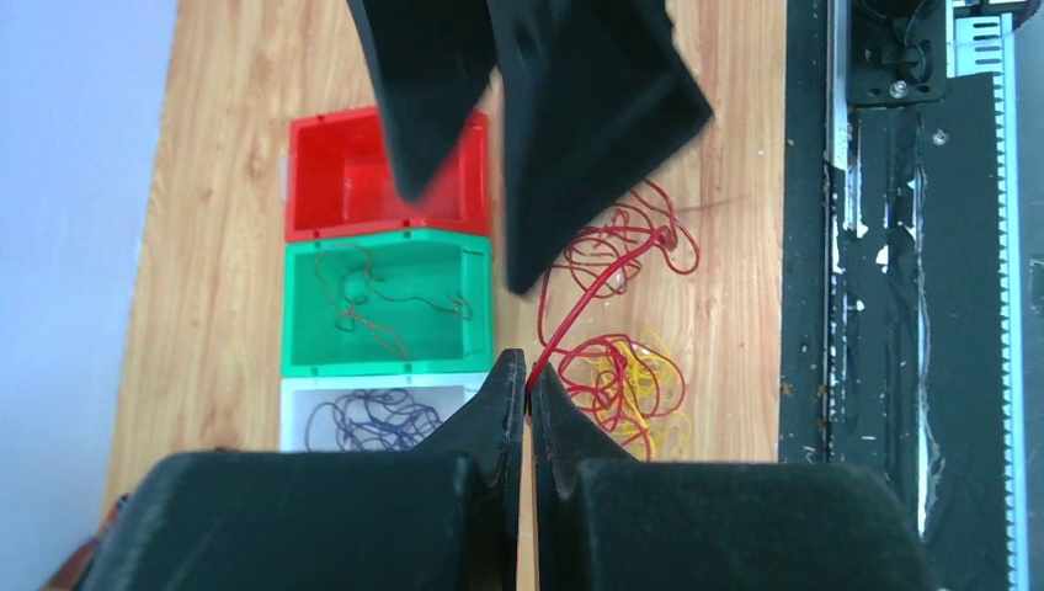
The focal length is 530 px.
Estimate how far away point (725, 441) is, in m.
0.442
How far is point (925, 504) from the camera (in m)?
0.398
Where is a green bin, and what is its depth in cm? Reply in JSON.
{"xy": [308, 357], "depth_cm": 48.4}
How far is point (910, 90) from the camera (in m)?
0.430
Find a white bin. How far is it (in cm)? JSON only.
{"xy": [296, 399], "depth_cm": 46.3}
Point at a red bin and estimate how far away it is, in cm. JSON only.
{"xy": [308, 172], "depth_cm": 50.7}
